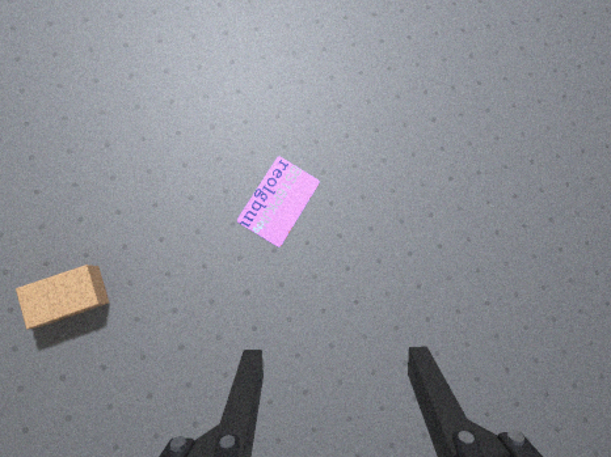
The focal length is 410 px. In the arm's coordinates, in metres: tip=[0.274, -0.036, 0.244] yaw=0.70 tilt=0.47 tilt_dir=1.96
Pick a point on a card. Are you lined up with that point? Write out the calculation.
Card: at (278, 202)
Going straight down, the gripper lands at: (283, 316)
Gap right in the image ≈ -0.003 m
Gap up in the image ≈ 0.120 m
Image right, in the arm's axes = (cos(yaw), sin(yaw)) = (cos(0.70), sin(0.70)) = (0.765, 0.644)
Image up, in the arm's axes = (-sin(yaw), cos(yaw)) = (-0.644, 0.765)
Move = gap right × image right + gap up × image up = -0.003 × (0.765, 0.644) + 0.120 × (-0.644, 0.765) = (-0.080, 0.090) m
Goal = tip + move = (0.274, -0.036) + (-0.080, 0.090) = (0.194, 0.054) m
Length of the move = √((-0.080)² + 0.090²) = 0.120 m
Lined up (within 0.02 m)? 0.120 ≥ 0.02, so no
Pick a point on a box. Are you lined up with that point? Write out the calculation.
Box: at (62, 296)
Going straight down, the gripper lands at: (283, 316)
Gap right in the image ≈ -0.200 m
Gap up in the image ≈ 0.027 m
Image right, in the arm's axes = (cos(yaw), sin(yaw)) = (cos(0.70), sin(0.70)) = (0.765, 0.644)
Image up, in the arm's axes = (-sin(yaw), cos(yaw)) = (-0.644, 0.765)
Move = gap right × image right + gap up × image up = -0.200 × (0.765, 0.644) + 0.027 × (-0.644, 0.765) = (-0.170, -0.108) m
Goal = tip + move = (0.274, -0.036) + (-0.170, -0.108) = (0.104, -0.144) m
Length of the move = √((-0.170)² + (-0.108)²) = 0.201 m
Lined up (within 0.02 m)? 0.201 ≥ 0.02, so no
